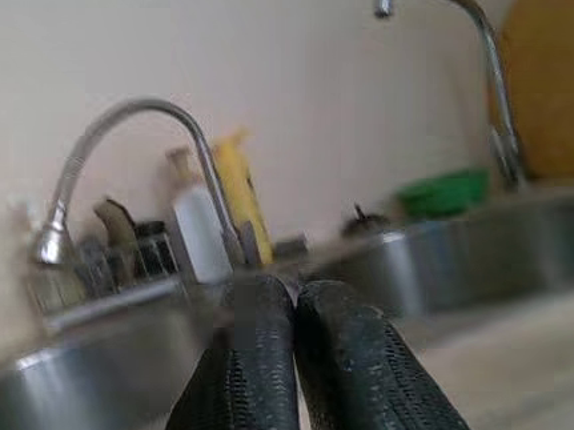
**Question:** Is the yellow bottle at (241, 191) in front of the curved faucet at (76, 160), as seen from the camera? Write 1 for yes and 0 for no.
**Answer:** 0

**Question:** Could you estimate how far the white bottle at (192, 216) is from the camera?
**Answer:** It's roughly 72.8 centimetres from the lens.

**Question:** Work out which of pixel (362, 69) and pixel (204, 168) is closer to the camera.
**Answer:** Pretty sure it's pixel (204, 168).

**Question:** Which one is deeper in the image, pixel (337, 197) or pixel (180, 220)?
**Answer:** Pixel (337, 197) is further away.

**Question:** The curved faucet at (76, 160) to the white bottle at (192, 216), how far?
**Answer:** Just about 20.6 centimetres.

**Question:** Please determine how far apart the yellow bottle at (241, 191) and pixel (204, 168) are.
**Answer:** Somewhere around 9.3 centimetres.

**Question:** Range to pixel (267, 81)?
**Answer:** 81.9 centimetres from the camera.

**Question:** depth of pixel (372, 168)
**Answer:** The camera is 85.6 centimetres from pixel (372, 168).

